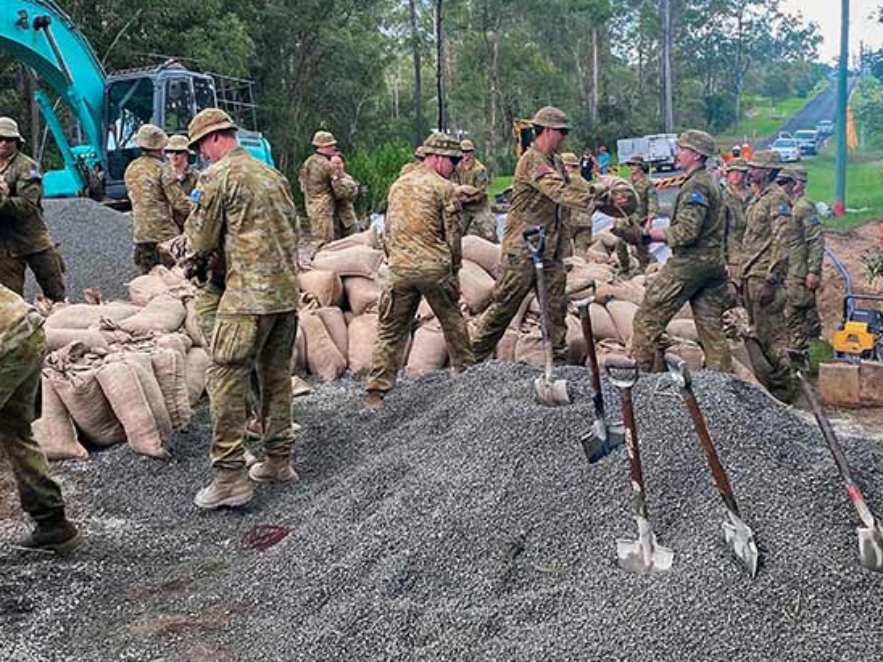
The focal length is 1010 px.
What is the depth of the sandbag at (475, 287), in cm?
742.6
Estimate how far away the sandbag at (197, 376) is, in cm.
628.9
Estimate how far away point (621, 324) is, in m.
7.30
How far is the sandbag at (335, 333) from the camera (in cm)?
739.1
